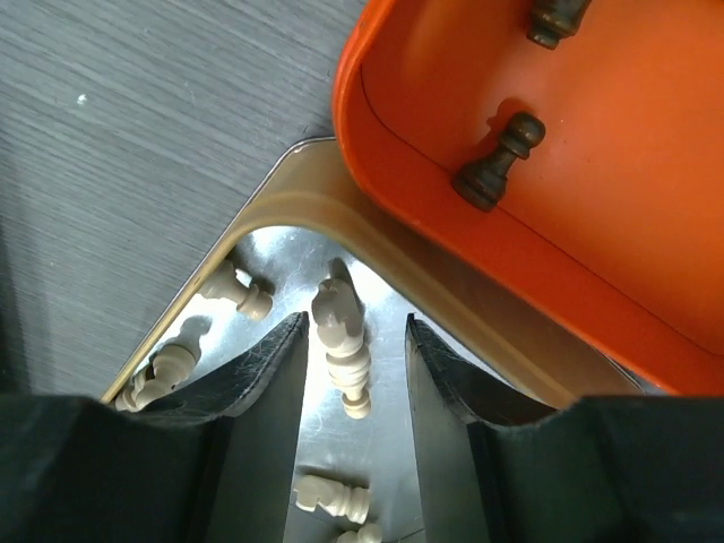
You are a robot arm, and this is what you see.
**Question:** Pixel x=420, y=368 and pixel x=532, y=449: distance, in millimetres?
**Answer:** I'd say 61mm.

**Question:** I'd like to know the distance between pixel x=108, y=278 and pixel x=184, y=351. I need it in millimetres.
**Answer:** About 42mm apart.

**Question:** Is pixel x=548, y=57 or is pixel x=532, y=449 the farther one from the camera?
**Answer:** That would be pixel x=548, y=57.

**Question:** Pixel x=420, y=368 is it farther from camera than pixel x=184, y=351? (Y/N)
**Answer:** N.

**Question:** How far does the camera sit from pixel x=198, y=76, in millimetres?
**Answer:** I'd estimate 131mm.

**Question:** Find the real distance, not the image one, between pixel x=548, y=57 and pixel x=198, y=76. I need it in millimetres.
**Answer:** Around 99mm, point to point.

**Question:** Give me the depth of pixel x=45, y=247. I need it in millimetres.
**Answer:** Its depth is about 172mm.

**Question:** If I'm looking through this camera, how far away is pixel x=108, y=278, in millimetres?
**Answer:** It's about 178mm away.

